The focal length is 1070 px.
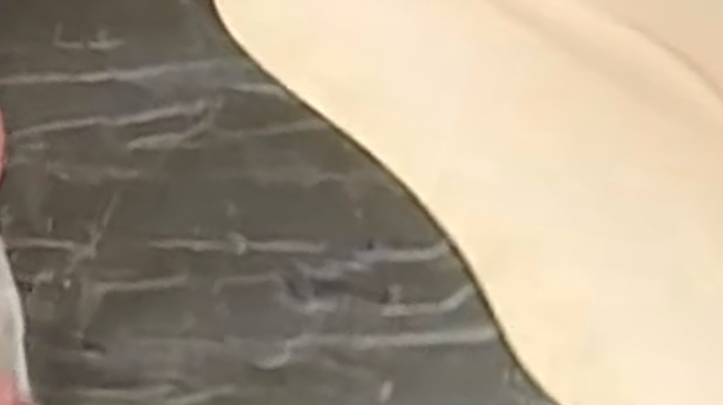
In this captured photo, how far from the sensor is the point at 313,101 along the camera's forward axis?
15.25 inches

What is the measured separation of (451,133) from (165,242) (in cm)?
10.7

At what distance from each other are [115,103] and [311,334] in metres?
0.110

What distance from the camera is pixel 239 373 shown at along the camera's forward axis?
35.4 centimetres

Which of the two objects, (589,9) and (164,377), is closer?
(164,377)

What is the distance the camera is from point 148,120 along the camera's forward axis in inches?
15.02

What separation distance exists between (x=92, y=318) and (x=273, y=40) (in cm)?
12.0

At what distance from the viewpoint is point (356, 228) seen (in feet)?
1.226

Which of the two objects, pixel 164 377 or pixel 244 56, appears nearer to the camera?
pixel 164 377

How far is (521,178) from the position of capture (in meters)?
0.379

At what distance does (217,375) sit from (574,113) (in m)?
0.152

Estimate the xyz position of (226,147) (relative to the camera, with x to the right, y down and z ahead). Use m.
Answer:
(-0.048, -0.020, 0.381)

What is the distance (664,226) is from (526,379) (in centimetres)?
6.9

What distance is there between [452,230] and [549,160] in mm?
41

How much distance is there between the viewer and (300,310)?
1.195ft

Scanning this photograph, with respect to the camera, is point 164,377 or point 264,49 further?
point 264,49

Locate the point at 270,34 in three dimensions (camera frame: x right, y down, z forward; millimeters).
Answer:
(-34, -61, 392)

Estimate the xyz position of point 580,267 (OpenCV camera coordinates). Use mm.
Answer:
(72, 22, 369)

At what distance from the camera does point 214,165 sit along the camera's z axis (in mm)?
379

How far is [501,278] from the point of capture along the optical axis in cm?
36.9

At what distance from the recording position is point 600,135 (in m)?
0.380
